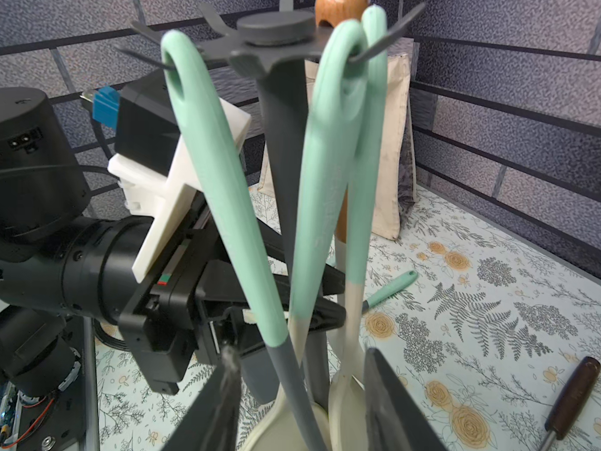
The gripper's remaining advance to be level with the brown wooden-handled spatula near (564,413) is 0.141m.
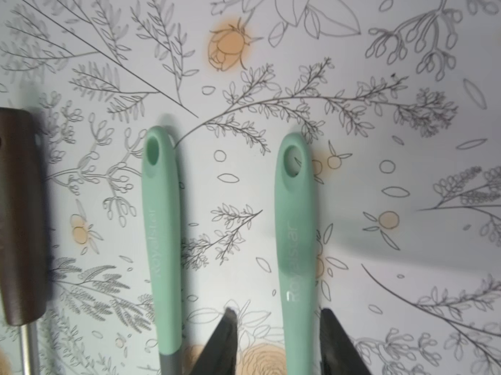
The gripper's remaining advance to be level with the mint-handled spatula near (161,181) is 0.047m.
